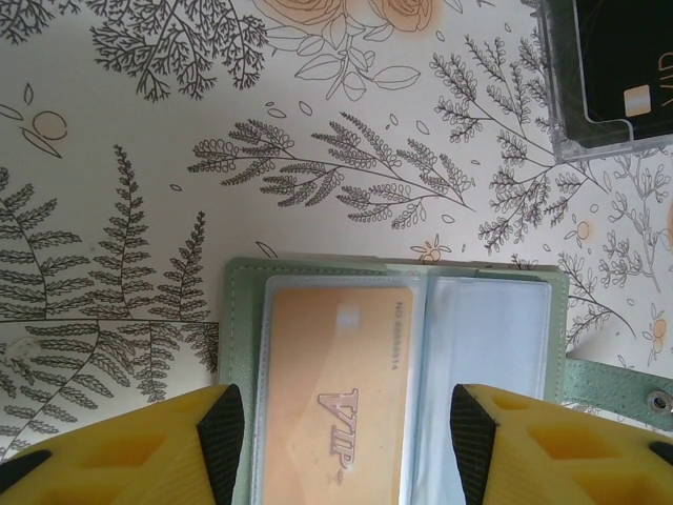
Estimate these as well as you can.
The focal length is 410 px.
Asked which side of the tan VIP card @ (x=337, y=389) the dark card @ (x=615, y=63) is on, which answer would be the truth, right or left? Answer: right
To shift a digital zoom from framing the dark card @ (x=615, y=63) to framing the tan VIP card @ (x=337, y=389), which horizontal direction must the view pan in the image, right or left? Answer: left
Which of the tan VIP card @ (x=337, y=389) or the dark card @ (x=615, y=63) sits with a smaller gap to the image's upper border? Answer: the dark card
